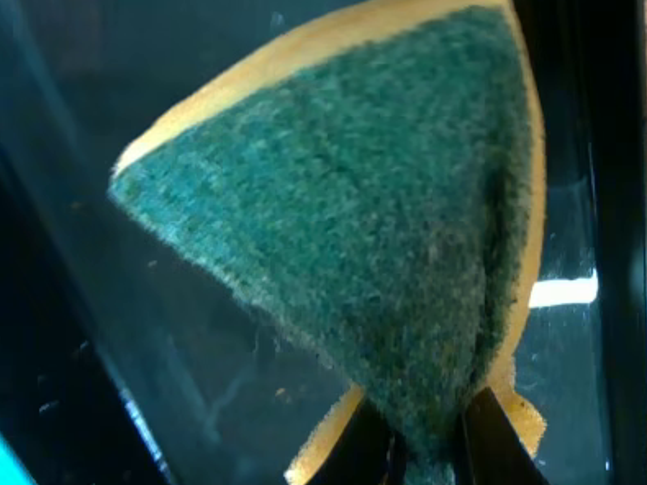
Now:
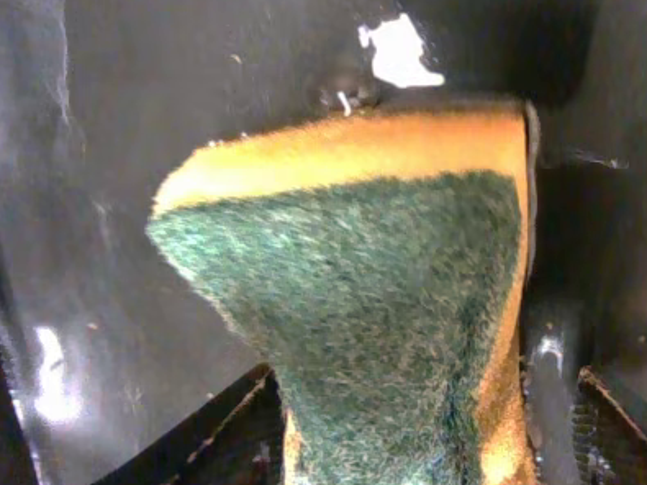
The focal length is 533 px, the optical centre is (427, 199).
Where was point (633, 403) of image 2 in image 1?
on the gripper
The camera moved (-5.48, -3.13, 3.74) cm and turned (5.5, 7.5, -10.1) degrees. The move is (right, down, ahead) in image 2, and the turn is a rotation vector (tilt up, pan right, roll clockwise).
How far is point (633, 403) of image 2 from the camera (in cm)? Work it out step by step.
Same point in image 1: it moves with the camera, so can't triangulate
Depth ≈ 7.5 cm
